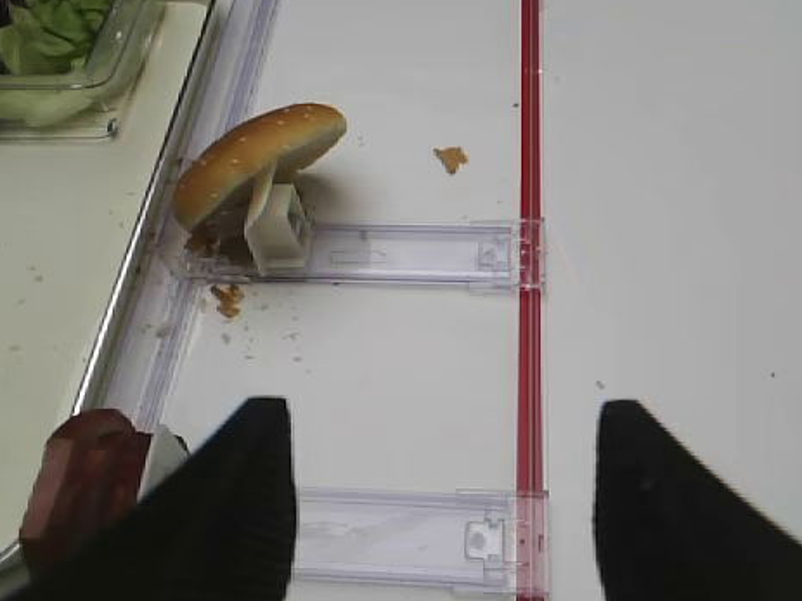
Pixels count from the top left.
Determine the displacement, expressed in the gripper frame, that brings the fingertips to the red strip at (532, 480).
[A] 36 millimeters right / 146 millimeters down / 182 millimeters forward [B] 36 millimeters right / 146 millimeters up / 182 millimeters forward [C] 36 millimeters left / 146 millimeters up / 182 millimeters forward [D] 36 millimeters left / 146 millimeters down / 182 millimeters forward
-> A
